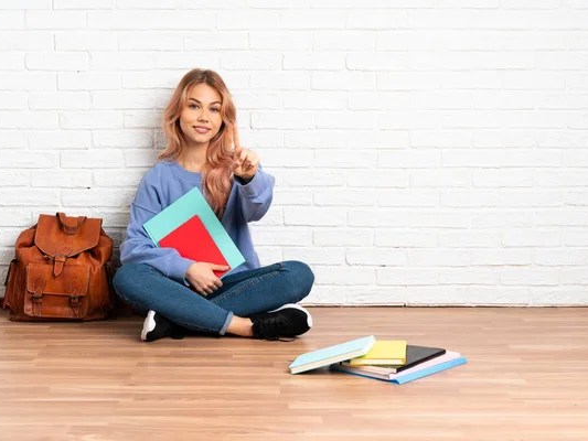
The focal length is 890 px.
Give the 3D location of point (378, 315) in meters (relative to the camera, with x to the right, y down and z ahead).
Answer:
(0.33, 0.37, 3.49)

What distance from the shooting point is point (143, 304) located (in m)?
3.06

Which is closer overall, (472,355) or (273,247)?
(472,355)

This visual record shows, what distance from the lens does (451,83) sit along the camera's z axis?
3.59 metres

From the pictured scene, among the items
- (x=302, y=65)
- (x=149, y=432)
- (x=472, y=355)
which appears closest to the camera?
(x=149, y=432)

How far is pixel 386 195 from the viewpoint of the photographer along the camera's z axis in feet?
11.9

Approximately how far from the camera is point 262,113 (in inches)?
140

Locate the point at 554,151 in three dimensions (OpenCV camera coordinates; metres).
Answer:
(1.06, -0.28, 3.63)

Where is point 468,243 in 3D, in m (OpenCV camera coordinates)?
(0.71, 0.09, 3.64)

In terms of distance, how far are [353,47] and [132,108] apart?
917 millimetres

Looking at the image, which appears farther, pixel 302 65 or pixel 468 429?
pixel 302 65

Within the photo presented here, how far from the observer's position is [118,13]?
3.53 metres

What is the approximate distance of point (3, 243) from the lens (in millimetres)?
3625

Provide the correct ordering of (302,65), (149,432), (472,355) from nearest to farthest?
(149,432) → (472,355) → (302,65)

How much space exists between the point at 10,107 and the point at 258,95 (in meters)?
1.00

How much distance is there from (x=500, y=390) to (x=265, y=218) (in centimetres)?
147

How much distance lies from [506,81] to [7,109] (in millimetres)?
2017

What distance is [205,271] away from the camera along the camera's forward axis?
3.15 meters

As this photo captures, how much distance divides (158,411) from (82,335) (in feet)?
3.42

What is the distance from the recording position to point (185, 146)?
346 cm

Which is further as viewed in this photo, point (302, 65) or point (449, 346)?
point (302, 65)

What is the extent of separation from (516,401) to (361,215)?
1455 mm

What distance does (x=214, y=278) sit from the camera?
315 centimetres
